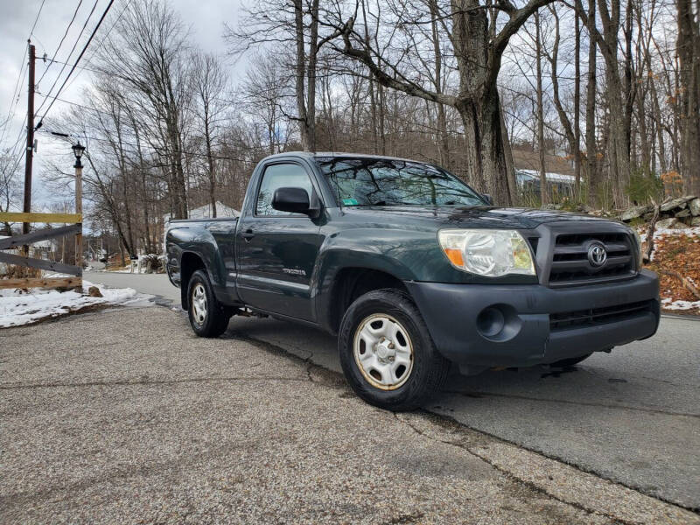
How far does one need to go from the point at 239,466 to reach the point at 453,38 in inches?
401

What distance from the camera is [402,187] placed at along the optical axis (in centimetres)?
410

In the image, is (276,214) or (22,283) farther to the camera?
(22,283)

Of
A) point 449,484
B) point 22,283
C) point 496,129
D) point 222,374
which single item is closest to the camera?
point 449,484

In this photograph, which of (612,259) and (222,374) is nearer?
(612,259)

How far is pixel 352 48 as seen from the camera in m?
11.1

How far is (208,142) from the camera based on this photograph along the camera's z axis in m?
33.5

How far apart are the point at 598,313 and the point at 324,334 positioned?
322 centimetres

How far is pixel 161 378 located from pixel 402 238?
2.25m

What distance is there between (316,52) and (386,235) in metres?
11.6

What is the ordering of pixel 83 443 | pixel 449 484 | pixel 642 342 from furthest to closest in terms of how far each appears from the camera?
pixel 642 342 > pixel 83 443 > pixel 449 484

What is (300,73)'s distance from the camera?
15.3 m

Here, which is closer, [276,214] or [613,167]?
[276,214]

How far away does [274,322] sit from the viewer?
257 inches

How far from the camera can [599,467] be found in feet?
7.67

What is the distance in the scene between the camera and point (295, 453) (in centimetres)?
250

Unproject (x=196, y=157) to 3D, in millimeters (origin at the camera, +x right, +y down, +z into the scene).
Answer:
(-10430, -7161, 33844)

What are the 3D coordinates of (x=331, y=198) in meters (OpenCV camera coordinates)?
(-0.14, -0.49, 3.79)

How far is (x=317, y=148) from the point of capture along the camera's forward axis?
83.1 feet

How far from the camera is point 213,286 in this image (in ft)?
16.9

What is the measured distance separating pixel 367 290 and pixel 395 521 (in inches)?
72.4

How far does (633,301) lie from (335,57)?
36.7 feet

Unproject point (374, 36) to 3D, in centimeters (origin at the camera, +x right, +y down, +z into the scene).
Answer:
(65, -613, 1351)
